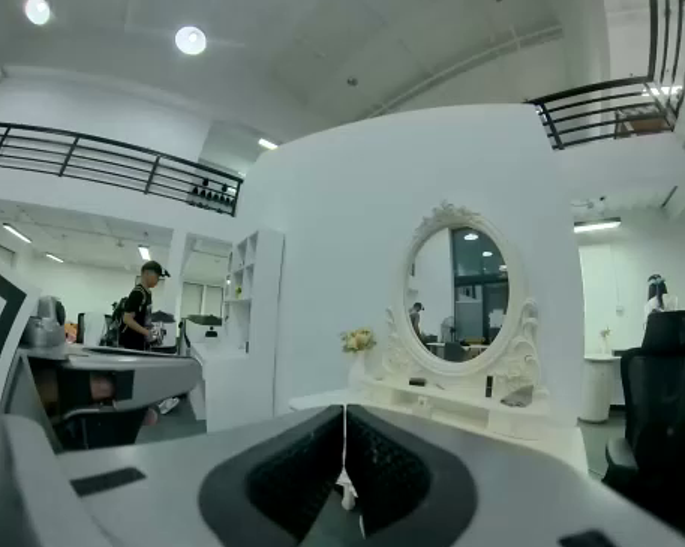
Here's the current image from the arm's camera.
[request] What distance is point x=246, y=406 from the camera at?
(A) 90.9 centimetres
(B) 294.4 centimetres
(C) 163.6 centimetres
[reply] (C)
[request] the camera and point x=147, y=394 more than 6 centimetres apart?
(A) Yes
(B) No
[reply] (A)
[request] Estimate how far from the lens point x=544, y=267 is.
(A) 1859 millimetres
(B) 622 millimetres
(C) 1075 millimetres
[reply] (B)
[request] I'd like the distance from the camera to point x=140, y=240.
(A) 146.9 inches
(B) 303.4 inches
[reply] (A)
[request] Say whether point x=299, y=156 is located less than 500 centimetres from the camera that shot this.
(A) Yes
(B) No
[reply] (A)
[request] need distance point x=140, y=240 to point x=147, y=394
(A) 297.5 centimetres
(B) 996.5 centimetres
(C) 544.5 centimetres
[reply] (C)
